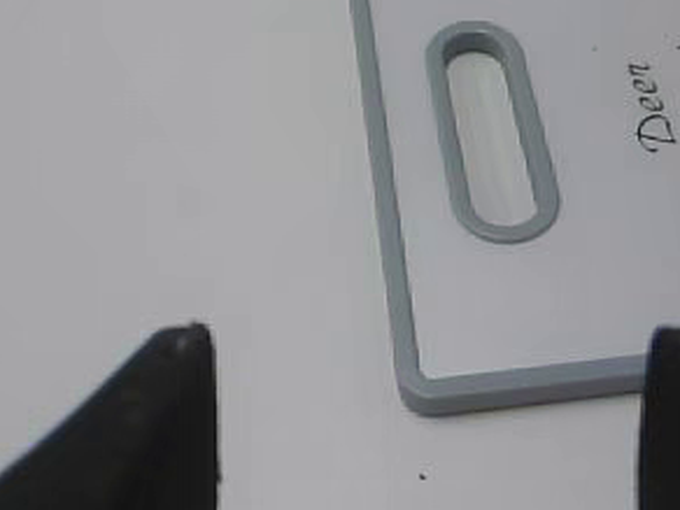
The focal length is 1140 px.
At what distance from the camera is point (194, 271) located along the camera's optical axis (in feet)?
1.352

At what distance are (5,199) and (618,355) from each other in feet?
0.752

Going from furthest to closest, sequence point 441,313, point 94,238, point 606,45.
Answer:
point 606,45
point 94,238
point 441,313

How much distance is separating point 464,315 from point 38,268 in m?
0.152

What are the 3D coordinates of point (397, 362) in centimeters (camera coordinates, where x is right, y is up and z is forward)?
(1.9, -3.5, 38.0)

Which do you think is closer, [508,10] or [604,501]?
[604,501]

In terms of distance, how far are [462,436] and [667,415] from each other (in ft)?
0.873

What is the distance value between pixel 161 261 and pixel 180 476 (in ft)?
1.022

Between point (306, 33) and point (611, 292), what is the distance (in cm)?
17.1

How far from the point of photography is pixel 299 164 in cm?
43.5

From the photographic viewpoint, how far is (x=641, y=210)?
1.345ft

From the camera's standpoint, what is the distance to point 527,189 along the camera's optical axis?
1.378 feet

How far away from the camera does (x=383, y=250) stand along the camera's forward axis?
1.336 feet

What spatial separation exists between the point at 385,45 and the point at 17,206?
0.156m

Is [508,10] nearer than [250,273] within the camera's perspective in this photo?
No

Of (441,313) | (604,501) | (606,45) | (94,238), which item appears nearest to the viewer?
(604,501)

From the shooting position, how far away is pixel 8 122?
1.500 ft

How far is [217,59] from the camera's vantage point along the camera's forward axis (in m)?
0.469

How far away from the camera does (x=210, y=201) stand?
0.428m

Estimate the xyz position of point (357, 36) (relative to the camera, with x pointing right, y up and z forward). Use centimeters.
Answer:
(0.7, 9.0, 46.7)

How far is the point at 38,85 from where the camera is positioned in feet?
1.537

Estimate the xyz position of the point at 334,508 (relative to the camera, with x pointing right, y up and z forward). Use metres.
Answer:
(-0.001, -0.076, 0.361)
